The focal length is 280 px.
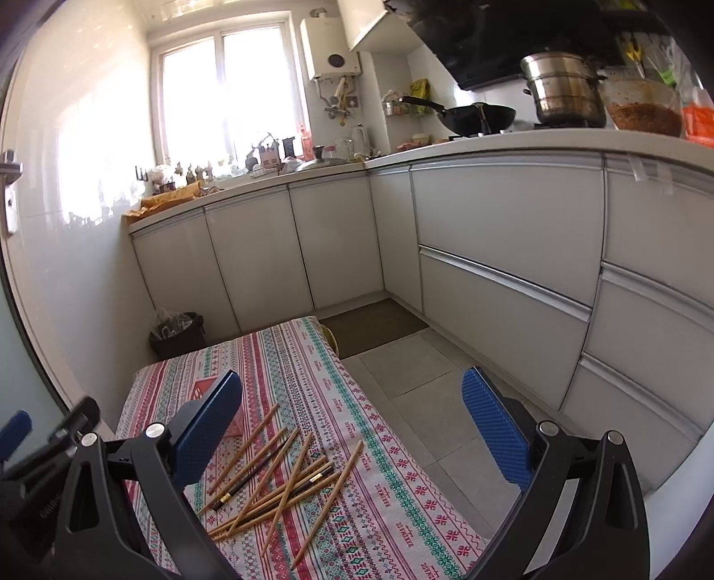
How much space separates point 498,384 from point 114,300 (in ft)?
4.691

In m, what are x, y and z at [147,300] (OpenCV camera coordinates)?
(-0.969, 0.023, 1.046)

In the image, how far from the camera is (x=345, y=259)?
54.66 inches

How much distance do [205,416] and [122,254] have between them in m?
1.227

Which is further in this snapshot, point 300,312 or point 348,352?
point 300,312

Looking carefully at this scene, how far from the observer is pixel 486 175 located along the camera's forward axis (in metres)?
0.618

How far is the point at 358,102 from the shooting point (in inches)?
61.91

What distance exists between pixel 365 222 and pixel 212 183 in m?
1.047

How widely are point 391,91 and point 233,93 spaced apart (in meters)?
1.099

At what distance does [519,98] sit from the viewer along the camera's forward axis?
2.616 feet

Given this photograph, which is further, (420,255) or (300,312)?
(300,312)

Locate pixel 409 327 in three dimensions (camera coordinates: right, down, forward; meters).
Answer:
(0.272, 0.149, 1.277)

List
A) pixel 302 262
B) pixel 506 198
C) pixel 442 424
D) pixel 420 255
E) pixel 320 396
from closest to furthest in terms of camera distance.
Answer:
1. pixel 320 396
2. pixel 506 198
3. pixel 442 424
4. pixel 420 255
5. pixel 302 262

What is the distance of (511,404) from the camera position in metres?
0.081

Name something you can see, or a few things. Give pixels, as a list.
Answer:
- basket (203, 389)

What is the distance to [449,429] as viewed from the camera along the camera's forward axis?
0.716m

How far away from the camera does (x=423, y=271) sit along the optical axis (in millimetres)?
1090

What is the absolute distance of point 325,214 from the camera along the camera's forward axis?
127.5 cm
